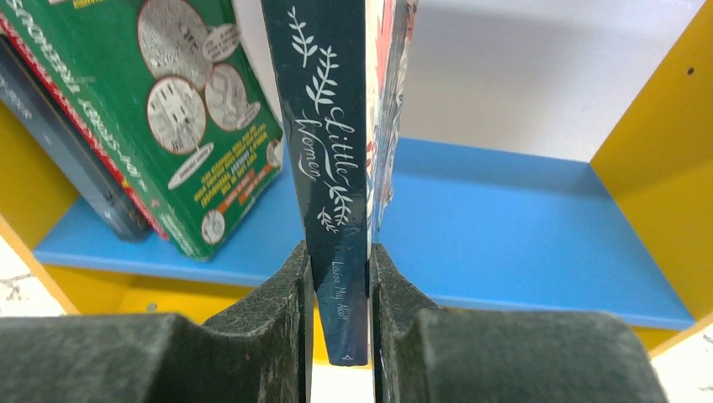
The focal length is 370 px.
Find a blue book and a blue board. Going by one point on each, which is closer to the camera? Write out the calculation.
Blue book: at (25, 96), depth ≈ 18.5 cm
Blue board: at (509, 235), depth ≈ 31.9 cm
Depths: 18.5 < 31.9
Answer: blue book
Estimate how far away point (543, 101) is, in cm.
47.0
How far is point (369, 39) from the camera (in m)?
0.073
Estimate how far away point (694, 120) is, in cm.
29.9
